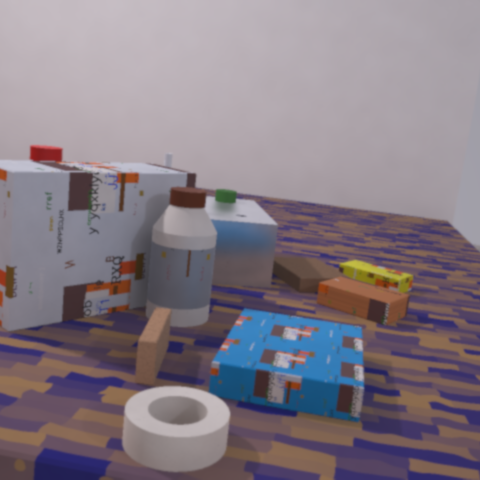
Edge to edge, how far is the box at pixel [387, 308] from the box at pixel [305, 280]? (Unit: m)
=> 0.013
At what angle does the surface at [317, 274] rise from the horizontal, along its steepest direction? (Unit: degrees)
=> 2
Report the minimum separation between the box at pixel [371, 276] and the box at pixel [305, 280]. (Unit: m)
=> 0.014
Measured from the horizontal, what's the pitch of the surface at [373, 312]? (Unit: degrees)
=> 90
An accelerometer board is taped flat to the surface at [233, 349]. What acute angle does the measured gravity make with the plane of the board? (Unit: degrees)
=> 90
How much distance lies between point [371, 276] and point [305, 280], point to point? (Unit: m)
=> 0.092
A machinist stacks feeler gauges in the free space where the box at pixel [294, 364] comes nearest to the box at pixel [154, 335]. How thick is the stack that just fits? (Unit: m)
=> 0.036
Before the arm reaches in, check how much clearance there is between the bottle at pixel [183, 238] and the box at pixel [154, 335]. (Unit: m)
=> 0.045
